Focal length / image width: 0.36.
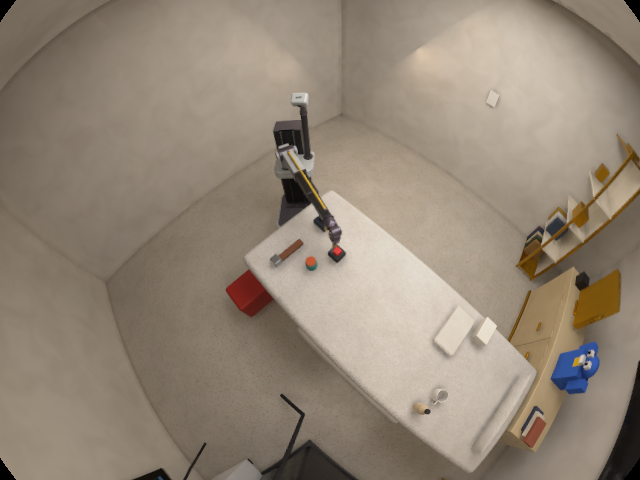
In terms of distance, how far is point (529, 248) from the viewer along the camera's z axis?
2.29 metres

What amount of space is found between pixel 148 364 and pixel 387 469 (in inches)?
113.26

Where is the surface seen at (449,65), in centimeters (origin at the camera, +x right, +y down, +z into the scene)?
(160.3, -216.0, 200.2)

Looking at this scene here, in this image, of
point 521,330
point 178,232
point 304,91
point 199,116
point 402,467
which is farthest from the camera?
point 304,91

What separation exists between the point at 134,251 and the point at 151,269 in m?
0.55

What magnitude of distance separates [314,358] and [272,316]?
613mm

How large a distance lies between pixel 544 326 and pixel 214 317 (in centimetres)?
348.9

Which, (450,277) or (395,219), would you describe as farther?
(395,219)

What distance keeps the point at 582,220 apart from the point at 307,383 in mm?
3366

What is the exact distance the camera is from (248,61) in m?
2.23

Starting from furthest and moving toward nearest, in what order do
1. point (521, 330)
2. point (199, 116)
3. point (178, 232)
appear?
point (178, 232)
point (199, 116)
point (521, 330)

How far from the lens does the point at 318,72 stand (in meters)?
3.06

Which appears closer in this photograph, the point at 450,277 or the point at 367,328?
the point at 367,328

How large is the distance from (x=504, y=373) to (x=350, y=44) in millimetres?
4513

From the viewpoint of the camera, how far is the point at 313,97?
11.138 ft

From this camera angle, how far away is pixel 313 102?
3476mm

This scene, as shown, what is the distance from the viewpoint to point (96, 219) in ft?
6.52

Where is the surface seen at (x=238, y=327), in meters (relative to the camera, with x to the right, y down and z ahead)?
(-0.862, 0.925, 2.249)

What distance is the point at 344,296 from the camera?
1.58 meters

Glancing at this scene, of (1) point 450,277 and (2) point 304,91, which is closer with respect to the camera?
(1) point 450,277

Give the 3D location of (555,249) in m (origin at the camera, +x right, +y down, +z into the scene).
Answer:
(2.945, 0.119, 1.852)

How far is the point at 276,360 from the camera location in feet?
6.81

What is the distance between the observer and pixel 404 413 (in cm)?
114.5
